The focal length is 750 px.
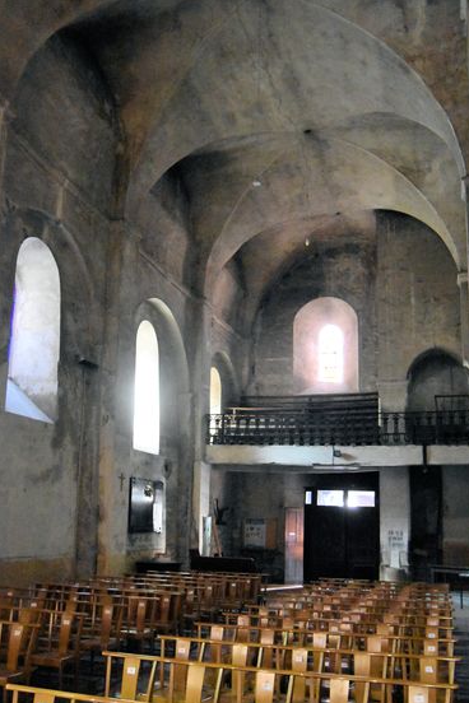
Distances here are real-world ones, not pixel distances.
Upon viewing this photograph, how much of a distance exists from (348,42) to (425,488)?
533 inches

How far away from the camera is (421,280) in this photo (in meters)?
23.6

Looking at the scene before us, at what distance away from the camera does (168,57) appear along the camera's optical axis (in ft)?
52.6

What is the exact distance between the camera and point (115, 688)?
7.67m

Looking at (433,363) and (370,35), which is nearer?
(370,35)

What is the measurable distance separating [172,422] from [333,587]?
798 cm

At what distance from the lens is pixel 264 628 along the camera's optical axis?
6.33 m

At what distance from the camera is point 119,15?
1520 centimetres

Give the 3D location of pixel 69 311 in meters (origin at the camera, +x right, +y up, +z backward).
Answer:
(-3.31, 0.80, -15.05)

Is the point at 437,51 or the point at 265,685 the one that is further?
the point at 437,51

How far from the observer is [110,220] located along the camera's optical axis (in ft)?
54.6

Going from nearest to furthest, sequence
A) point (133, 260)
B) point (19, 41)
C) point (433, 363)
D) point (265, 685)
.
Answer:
point (265, 685) < point (19, 41) < point (133, 260) < point (433, 363)

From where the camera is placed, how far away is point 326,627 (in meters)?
7.55

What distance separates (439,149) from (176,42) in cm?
700

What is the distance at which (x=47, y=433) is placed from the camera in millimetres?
13840

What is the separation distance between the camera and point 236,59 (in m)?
16.8

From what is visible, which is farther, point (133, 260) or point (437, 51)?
point (133, 260)

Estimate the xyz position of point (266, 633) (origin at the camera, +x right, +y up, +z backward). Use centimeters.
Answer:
(27, -232, -616)

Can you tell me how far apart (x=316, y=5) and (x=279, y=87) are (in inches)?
116

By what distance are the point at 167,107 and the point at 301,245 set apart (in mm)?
10735

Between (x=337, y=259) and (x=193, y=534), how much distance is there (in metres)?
11.9

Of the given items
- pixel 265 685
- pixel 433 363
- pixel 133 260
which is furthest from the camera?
pixel 433 363

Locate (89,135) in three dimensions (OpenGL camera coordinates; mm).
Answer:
(-3021, 4508, -15717)
